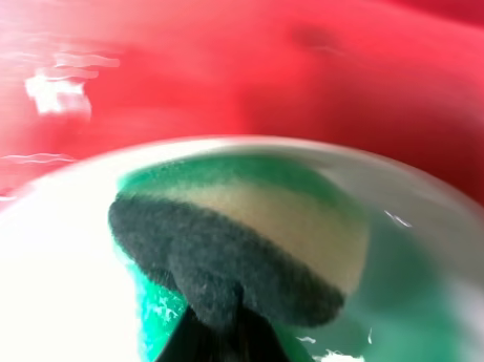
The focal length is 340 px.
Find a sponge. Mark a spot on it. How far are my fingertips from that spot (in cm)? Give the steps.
Where the fingertips would meet: at (222, 310), depth ≈ 9.5 cm
Sponge: at (239, 229), depth ≈ 9.1 cm
Ahead = object depth - fingertip depth = 9.1 - 9.5 = -0.4 cm
Right of the fingertips ≈ 0.5 cm
Down from the fingertips ≈ -2.3 cm
Total distance = √(ahead² + right² + down²) = √((-0.4)² + 0.5² + (-2.3)²) = 2.4 cm
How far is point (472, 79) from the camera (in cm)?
9.2
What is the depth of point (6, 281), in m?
0.094
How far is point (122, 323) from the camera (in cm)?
9.9
